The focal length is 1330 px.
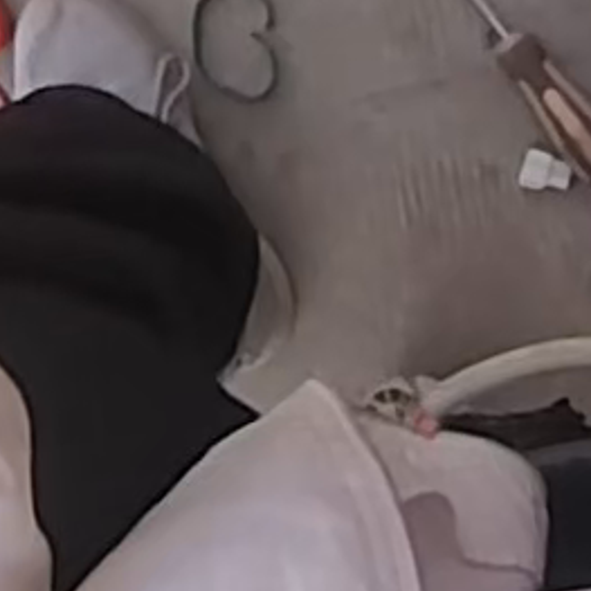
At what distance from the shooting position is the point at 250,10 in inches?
30.80

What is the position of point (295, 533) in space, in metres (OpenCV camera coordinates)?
(0.000, 0.057, 0.334)

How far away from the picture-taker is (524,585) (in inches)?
17.63

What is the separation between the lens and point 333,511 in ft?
1.125

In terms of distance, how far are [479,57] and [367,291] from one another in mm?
157

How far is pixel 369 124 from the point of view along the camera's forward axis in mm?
794

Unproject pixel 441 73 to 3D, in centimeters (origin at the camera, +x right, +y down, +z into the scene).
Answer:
(8.7, -13.2, 78.2)

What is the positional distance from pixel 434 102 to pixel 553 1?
0.093 m

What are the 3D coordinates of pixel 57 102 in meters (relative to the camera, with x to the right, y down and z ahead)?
(-0.125, -0.102, 0.708)

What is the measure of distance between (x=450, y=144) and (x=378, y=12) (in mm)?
90

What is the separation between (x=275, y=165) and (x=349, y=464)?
0.458 m

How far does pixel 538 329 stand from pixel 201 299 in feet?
0.699

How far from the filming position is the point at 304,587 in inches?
12.48

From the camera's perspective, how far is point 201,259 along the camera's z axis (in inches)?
28.70

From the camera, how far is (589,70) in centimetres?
77.9

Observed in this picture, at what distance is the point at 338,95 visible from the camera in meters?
0.793

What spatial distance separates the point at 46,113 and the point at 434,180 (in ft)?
0.772

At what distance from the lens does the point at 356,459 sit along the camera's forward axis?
1.209 feet
